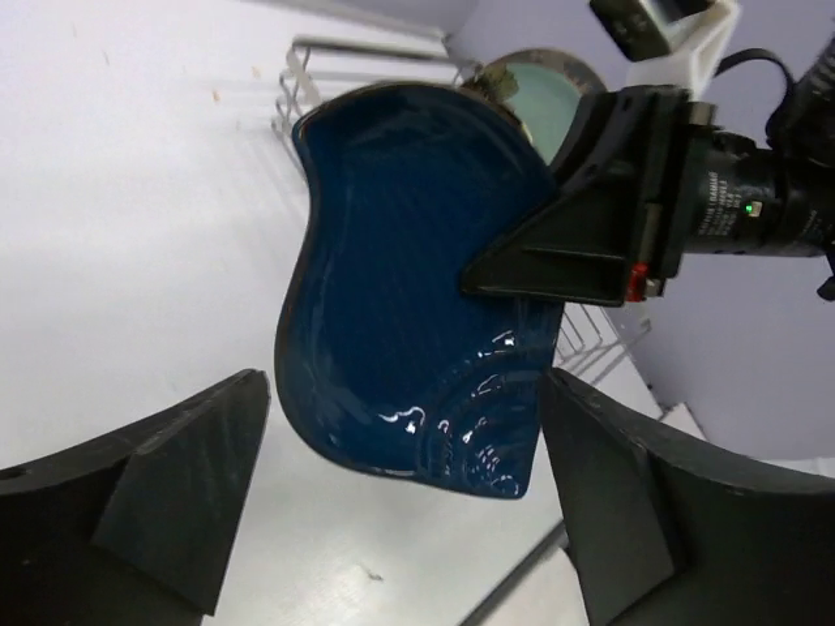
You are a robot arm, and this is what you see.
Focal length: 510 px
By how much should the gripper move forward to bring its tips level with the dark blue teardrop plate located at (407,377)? 47 mm
